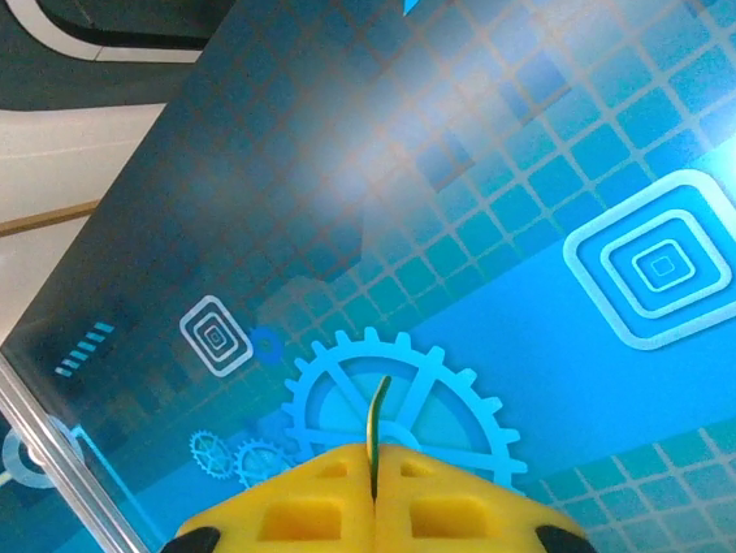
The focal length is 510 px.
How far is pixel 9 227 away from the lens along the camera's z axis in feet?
8.905

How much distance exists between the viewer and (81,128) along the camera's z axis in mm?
2335

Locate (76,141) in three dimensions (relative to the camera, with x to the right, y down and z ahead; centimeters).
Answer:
(-138.8, -64.3, 240.9)

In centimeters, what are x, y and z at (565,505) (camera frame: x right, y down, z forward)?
(19.0, 22.1, 48.5)

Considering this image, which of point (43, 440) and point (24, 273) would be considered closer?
point (43, 440)

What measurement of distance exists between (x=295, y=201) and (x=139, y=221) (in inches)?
9.08

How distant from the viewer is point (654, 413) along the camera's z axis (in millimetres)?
418

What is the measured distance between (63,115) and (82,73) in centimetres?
26.3

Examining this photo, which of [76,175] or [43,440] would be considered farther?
[76,175]

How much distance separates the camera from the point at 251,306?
58.3 cm

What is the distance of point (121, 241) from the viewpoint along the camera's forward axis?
2.103 ft

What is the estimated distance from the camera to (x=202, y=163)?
0.543 meters

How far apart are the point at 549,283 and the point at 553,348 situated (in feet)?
0.197

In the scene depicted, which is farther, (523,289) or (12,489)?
(12,489)

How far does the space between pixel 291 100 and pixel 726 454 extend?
47.6 centimetres

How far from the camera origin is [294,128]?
48.1 centimetres

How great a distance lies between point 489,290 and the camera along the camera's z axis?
1.470 feet

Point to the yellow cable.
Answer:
(373,420)
